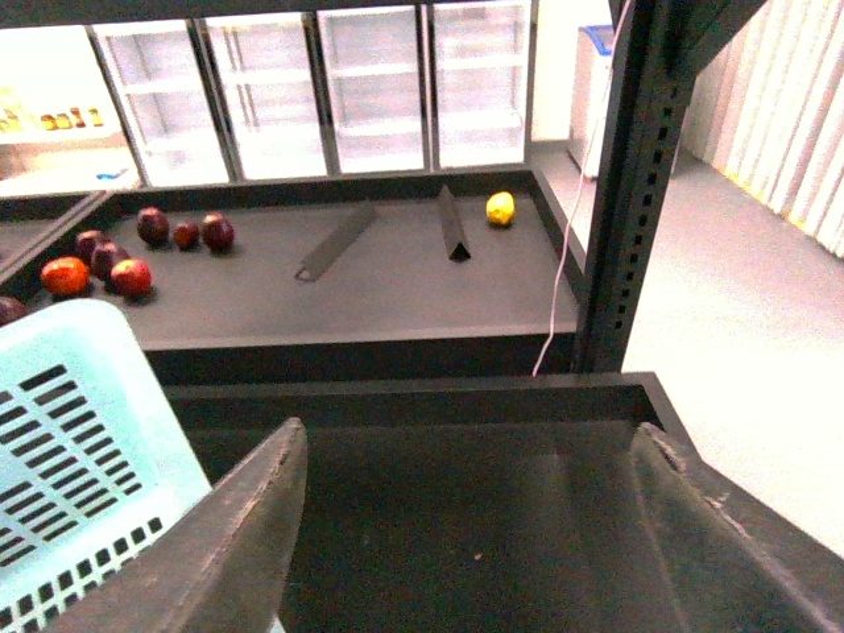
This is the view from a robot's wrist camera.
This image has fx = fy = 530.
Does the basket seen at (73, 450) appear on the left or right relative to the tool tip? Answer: To grasp the basket seen at (73, 450), the jaws have to slide left.
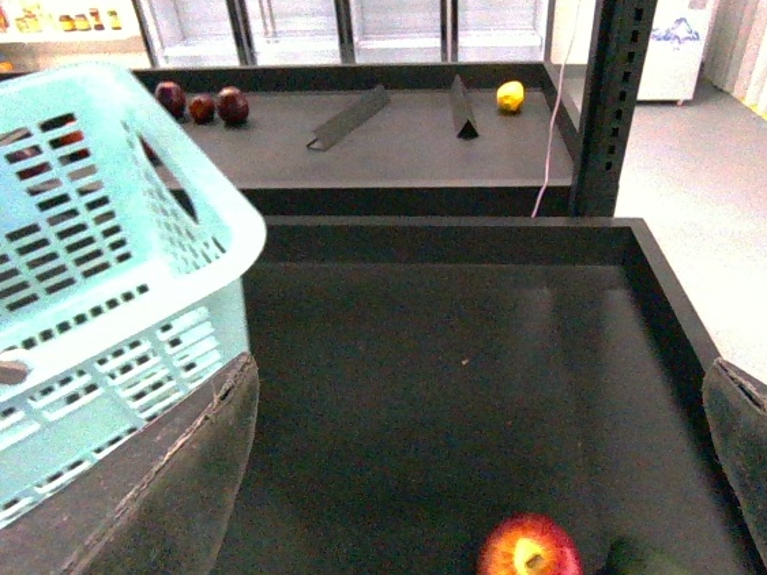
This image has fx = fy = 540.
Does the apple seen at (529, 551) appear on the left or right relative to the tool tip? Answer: To grasp the apple seen at (529, 551), the jaws have to slide right.
